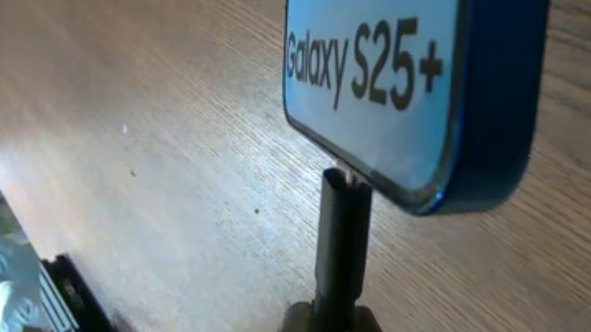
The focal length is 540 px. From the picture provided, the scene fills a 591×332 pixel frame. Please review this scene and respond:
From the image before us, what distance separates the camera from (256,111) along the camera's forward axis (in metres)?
0.239

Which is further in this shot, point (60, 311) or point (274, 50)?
point (60, 311)

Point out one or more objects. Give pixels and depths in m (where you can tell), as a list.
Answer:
- phone (411,5): 0.061 m
- charger plug (342,245)

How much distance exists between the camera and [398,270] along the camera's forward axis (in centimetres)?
19.2

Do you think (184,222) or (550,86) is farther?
(184,222)

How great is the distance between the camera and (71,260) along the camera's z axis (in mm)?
501

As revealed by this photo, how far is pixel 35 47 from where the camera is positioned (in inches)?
18.36

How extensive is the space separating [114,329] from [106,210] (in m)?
0.106

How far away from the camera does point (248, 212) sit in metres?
0.260

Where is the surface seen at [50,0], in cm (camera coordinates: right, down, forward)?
(-18.6, -12.6, 41.6)

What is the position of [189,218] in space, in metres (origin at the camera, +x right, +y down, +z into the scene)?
(-0.059, 0.029, 0.309)

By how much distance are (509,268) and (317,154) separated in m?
0.086

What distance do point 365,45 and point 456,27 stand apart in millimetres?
20

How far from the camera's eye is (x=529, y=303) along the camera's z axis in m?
0.154

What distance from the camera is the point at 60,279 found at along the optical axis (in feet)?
1.640

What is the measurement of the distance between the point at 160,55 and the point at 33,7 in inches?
8.51

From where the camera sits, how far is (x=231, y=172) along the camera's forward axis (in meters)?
0.265

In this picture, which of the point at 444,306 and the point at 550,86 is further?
the point at 444,306
